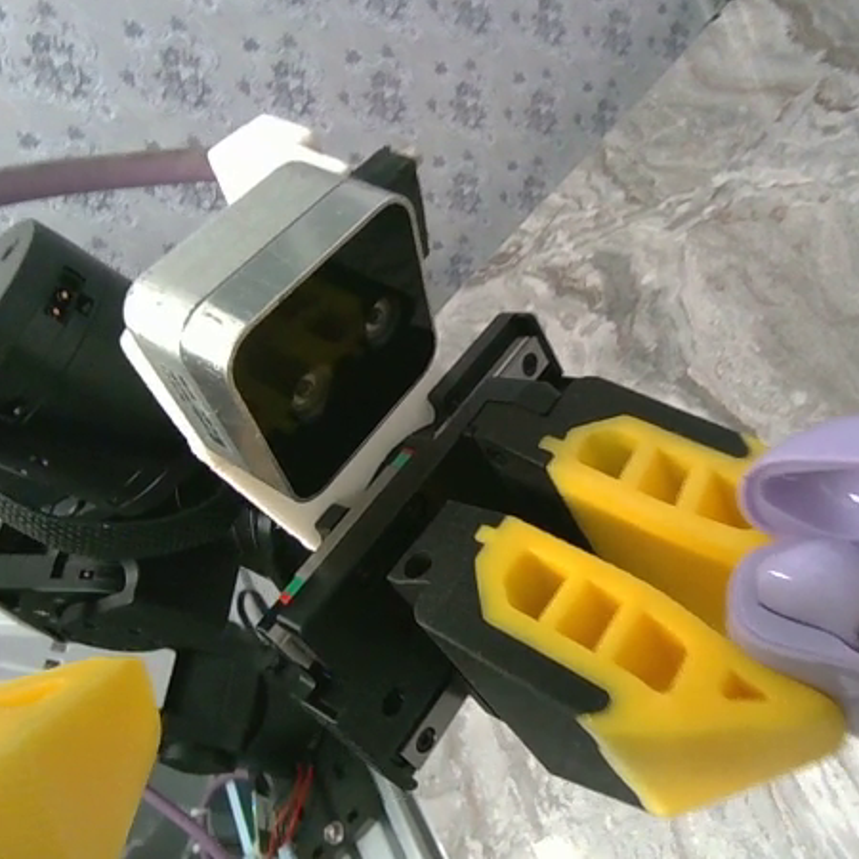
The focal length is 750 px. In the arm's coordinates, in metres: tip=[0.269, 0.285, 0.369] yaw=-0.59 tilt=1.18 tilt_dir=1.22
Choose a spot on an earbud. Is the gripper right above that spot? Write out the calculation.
Earbud: at (816, 583)
Where the gripper would land: (612, 734)
Offset right in the picture ≈ 0.034 m
Offset up in the picture ≈ 0.016 m
Picture right, in the arm's axes = (cos(yaw), sin(yaw)) = (cos(-0.59), sin(-0.59)) = (0.831, -0.556)
Picture up, in the arm's axes = (-sin(yaw), cos(yaw)) = (0.556, 0.831)
Move = offset right × picture right + offset up × picture up = 0.034 × (0.831, -0.556) + 0.016 × (0.556, 0.831) = (0.037, -0.006) m
Target = tip + move = (0.269, 0.285) + (0.037, -0.006) = (0.306, 0.279) m
Distance to move = √(0.037² + (-0.006)²) = 0.037 m
Lined up (within 0.02 m)? 0.037 ≥ 0.02, so no
